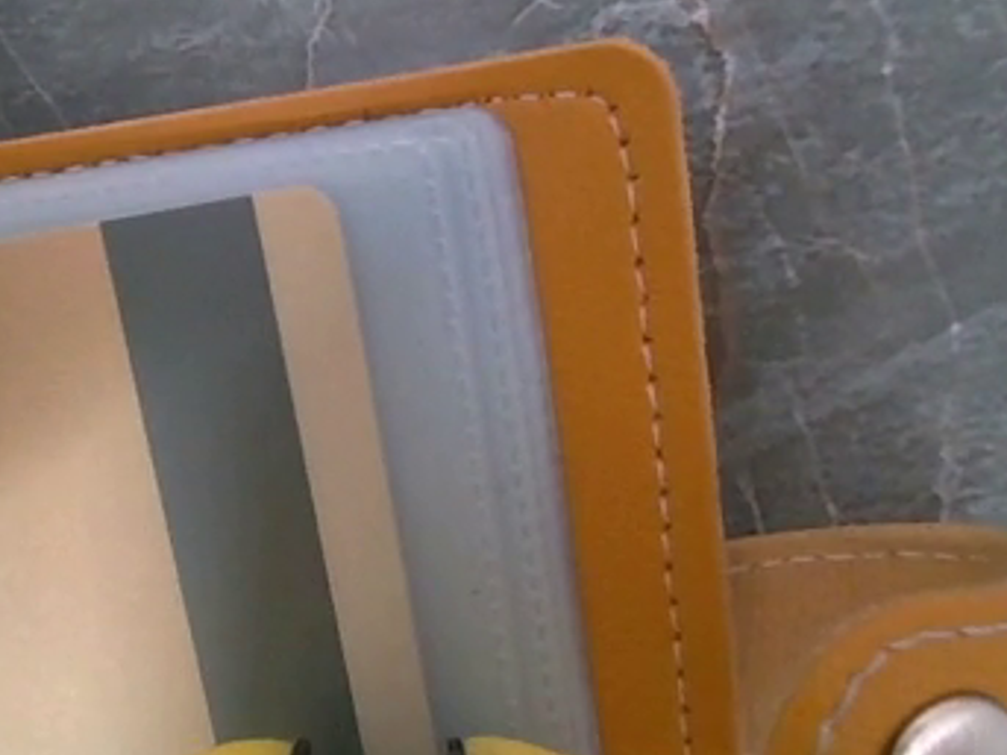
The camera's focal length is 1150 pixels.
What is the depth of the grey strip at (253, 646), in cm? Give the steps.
True size ≈ 1.2 cm
Endpoints: (196, 658), (335, 630)
Size in pixels = √((335 - 196)² + (658 - 630)²) = 142 px
Depth = focal length · true size / size in pixels = 1150 · 1.2 / 142 = 9.7 cm
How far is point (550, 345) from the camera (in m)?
0.087
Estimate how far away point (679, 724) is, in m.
0.089
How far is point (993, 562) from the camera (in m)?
0.089
